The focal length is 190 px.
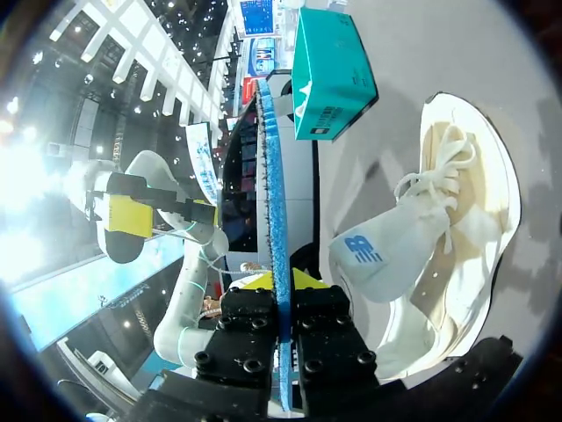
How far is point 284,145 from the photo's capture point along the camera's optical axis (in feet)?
8.345

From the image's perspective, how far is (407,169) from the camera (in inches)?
9.74

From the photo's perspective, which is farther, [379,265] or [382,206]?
[382,206]

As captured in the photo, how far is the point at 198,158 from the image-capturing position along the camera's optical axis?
19.600ft

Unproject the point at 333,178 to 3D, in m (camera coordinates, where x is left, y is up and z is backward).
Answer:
(-0.182, 0.092, -0.684)

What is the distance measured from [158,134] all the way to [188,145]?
1283 mm

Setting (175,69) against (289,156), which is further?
(175,69)

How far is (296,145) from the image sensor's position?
2.559 m

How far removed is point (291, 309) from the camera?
0.254 feet

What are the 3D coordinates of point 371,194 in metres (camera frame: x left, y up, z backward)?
(-0.193, 0.017, -0.388)

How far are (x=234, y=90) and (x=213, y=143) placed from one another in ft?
8.177

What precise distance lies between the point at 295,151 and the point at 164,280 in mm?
5931

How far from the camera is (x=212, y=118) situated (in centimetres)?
650.8

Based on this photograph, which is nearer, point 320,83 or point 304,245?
point 320,83

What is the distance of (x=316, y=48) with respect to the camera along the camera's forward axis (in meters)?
0.286

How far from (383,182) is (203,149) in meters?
6.686

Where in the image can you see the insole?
(274,194)

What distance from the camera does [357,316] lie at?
1.350ft
